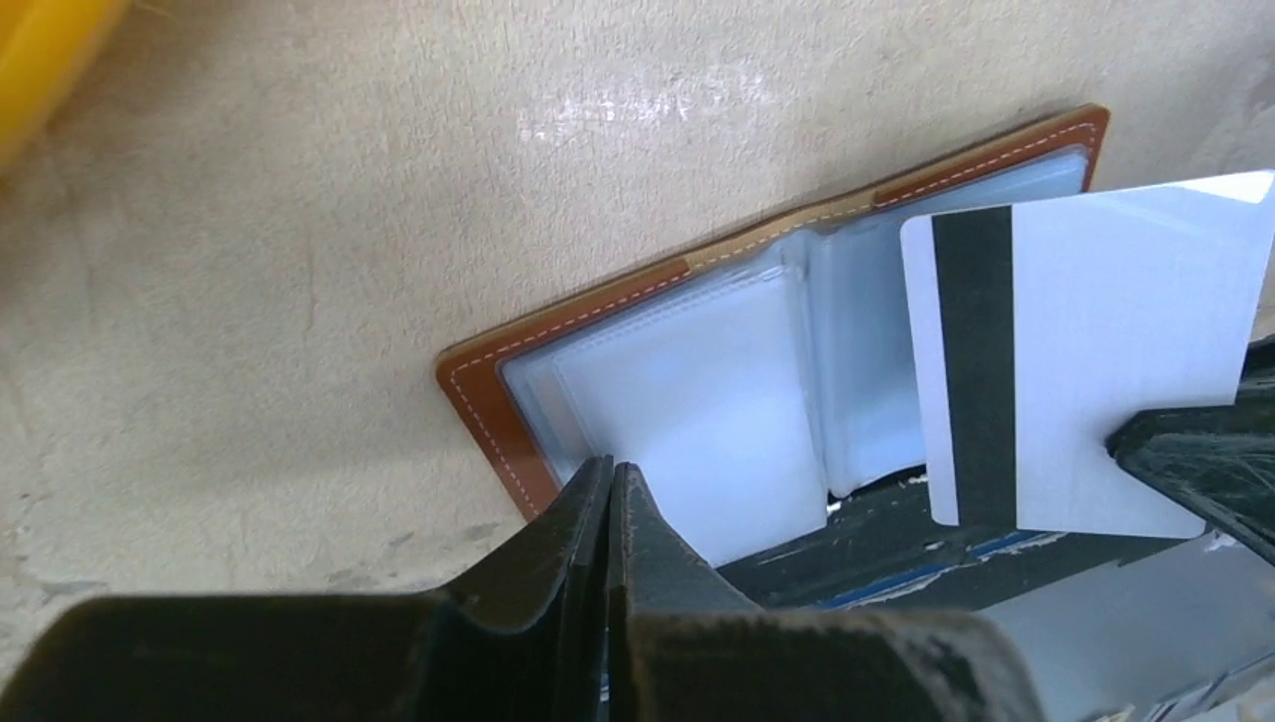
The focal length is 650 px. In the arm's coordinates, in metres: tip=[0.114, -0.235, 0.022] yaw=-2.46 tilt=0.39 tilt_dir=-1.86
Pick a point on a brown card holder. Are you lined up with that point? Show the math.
Brown card holder: at (466, 369)
Where the gripper would land: (594, 430)
Error right in the image ≈ -0.027 m
Error up in the image ≈ 0.027 m
Image right, in the arm's axes = (cos(yaw), sin(yaw)) = (cos(-2.46), sin(-2.46)) = (-0.777, -0.630)
Image up, in the arm's axes = (-sin(yaw), cos(yaw)) = (0.630, -0.777)
Move = error right × image right + error up × image up = -0.027 × (-0.777, -0.630) + 0.027 × (0.630, -0.777) = (0.038, -0.004) m
Goal = tip + move = (0.114, -0.235) + (0.038, -0.004) = (0.152, -0.239) m
Distance to move = √(0.038² + (-0.004)²) = 0.038 m
Lined up (within 0.02 m)? 0.038 ≥ 0.02, so no
